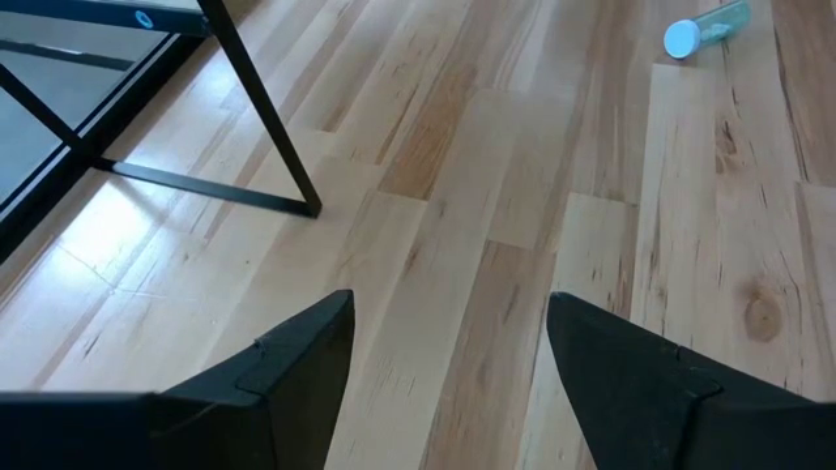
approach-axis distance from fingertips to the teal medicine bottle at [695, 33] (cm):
25
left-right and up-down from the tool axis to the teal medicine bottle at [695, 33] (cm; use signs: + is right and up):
(20, 9)
